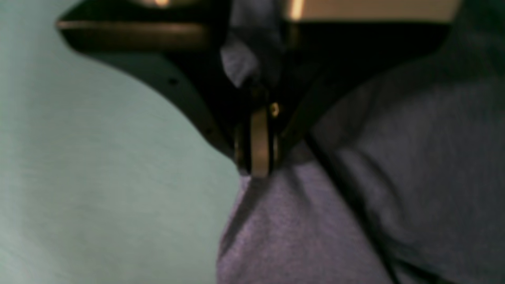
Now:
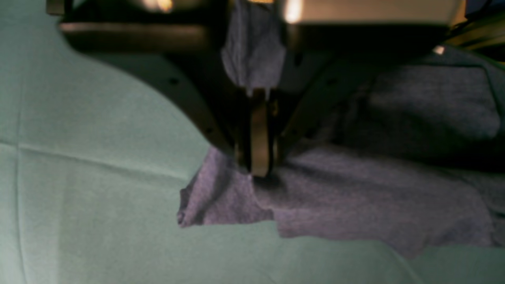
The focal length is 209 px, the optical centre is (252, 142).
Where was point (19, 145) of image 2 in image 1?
out of view
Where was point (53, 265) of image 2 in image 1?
out of view
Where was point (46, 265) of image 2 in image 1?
out of view
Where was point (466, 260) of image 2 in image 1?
out of view
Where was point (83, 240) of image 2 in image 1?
out of view
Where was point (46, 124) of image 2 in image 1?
out of view
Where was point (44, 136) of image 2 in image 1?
out of view
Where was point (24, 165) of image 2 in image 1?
out of view
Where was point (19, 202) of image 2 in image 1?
out of view
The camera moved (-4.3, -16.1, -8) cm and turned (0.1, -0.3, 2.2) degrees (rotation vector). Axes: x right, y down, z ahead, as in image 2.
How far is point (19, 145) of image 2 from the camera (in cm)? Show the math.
In image 1: out of view, so can't triangulate
Depth ≈ 23.0 cm
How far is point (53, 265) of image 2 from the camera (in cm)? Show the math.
In image 1: out of view, so can't triangulate
Depth ≈ 24.5 cm
